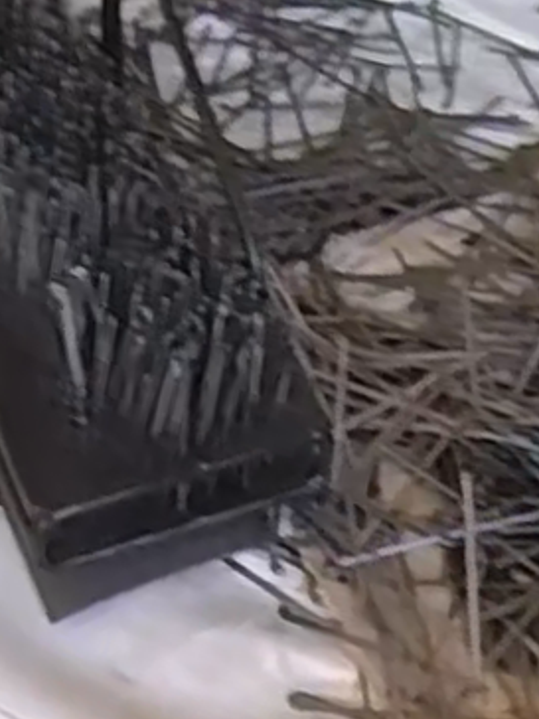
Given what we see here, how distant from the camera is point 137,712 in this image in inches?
21.99

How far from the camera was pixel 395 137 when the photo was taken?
0.873 metres

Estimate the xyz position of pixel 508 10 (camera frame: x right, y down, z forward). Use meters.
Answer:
(0.177, -0.255, 0.992)

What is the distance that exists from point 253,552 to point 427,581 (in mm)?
86

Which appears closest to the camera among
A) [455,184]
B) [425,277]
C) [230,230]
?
[230,230]

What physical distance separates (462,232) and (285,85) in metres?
0.209

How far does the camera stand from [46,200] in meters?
0.630

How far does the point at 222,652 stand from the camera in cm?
59.0

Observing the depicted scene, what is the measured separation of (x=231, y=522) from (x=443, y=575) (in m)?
0.105

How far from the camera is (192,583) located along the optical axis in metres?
0.618

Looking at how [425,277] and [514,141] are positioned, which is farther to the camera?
[514,141]

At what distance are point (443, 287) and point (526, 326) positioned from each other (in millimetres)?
53

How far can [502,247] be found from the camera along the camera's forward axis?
78.3 centimetres

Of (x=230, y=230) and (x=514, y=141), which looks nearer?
(x=230, y=230)

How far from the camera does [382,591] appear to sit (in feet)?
1.943

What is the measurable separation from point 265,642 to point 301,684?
28mm

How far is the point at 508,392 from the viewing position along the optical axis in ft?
2.178

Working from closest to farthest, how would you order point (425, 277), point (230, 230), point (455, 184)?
point (230, 230) → point (425, 277) → point (455, 184)

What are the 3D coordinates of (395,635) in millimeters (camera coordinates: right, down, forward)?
(58, 126, 580)

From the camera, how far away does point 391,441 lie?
64.9 centimetres

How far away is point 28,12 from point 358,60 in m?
0.286

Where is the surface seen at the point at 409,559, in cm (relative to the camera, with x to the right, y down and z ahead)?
(6.7, 9.6, 61.2)
